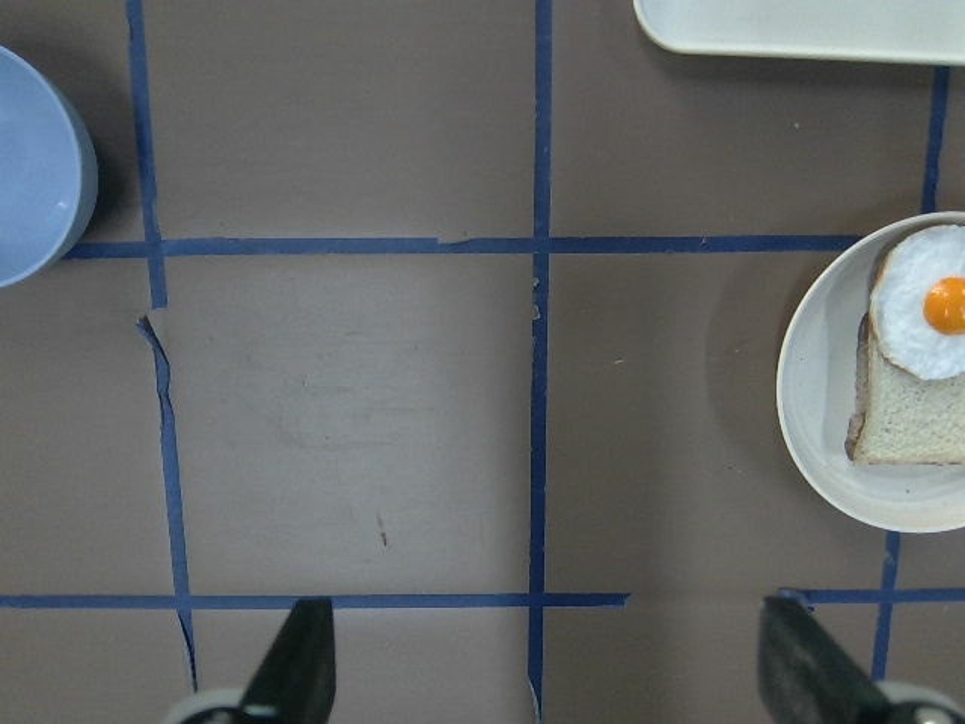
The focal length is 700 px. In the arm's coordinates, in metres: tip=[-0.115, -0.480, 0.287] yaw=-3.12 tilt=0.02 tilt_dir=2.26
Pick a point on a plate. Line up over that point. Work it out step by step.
Plate: at (909, 498)
Spot straight below the gripper: (503, 395)
Gap right in the picture ~ 0.264 m
Gap up in the picture ~ -0.075 m
Picture right, in the arm's axes = (cos(yaw), sin(yaw)) = (cos(-3.12), sin(-3.12)) = (-1.000, -0.022)
Picture up, in the arm's axes = (-sin(yaw), cos(yaw)) = (0.022, -1.000)
Move = gap right * picture right + gap up * picture up = 0.264 * (-1.000, -0.022) + (-0.075) * (0.022, -1.000) = (-0.266, 0.069) m
Goal = tip + move = (-0.115, -0.480) + (-0.266, 0.069) = (-0.381, -0.411) m
Distance to move = sqrt((-0.266)**2 + 0.069**2) = 0.275 m
Lined up before moving (within 0.02 m)? 0.275 >= 0.02, so no
